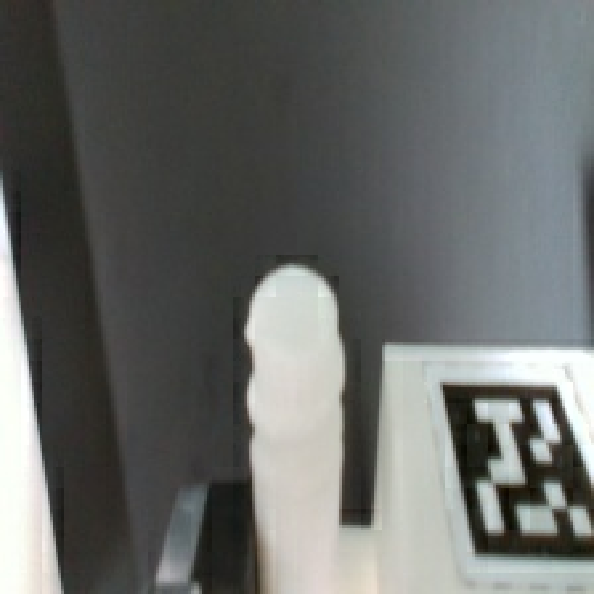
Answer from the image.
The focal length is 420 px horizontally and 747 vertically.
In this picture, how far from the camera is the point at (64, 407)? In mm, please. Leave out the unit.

183

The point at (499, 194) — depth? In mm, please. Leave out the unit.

165

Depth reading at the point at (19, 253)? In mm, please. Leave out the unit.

183

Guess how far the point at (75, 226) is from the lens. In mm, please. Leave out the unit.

180

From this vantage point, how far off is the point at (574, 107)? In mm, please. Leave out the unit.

161

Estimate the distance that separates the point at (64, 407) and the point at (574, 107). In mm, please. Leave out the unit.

219

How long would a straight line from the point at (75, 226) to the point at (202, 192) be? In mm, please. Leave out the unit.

56

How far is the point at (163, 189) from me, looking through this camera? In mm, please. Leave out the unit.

177

